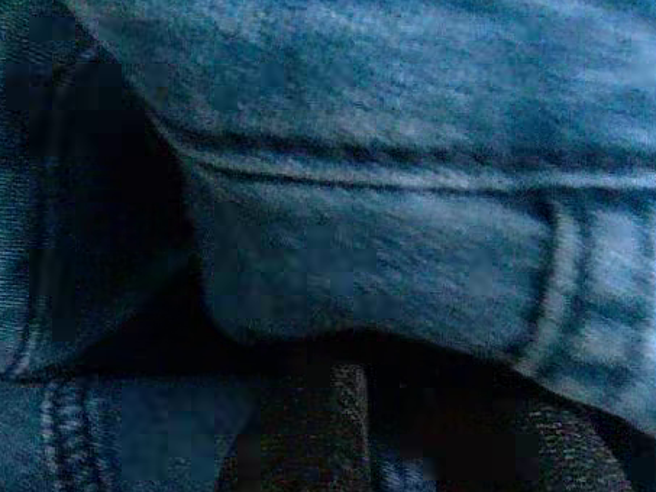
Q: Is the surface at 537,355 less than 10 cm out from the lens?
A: yes
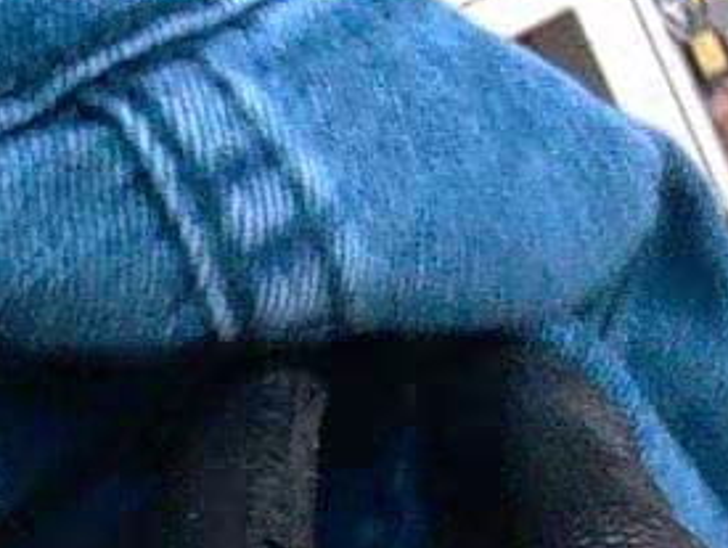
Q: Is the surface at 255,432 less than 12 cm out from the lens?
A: yes
